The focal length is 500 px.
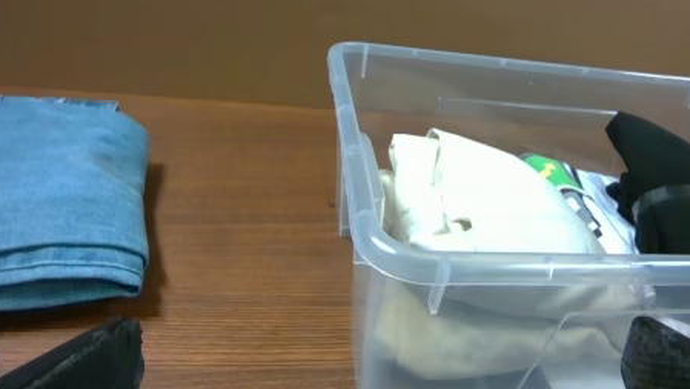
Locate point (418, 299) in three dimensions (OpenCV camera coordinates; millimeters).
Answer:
(30, 42, 201)

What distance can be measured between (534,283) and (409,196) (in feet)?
0.57

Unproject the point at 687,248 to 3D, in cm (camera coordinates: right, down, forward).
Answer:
(22.3, 3.5, 30.7)

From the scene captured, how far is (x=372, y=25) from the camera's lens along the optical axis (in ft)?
1.82

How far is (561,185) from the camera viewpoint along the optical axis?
389 millimetres

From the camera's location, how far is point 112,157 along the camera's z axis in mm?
392

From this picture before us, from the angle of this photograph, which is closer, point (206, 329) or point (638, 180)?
point (206, 329)

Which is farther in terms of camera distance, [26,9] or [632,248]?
[26,9]

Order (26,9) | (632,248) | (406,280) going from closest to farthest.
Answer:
(406,280) → (632,248) → (26,9)

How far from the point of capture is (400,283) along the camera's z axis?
0.639 ft

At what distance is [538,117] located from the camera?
1.436 ft

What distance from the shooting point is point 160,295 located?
1.121ft

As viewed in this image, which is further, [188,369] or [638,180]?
[638,180]

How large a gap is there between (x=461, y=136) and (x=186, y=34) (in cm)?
33.3

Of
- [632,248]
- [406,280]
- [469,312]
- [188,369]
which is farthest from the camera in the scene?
[632,248]

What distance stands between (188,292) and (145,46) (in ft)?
1.10

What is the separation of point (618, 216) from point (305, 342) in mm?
262

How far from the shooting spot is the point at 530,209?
32.9cm

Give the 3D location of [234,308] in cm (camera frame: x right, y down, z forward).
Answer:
(-7.1, 7.4, 33.9)

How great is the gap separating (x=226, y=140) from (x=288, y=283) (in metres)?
0.22

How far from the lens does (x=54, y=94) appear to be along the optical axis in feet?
1.89

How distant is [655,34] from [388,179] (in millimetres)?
441

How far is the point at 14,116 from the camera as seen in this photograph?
0.41 m
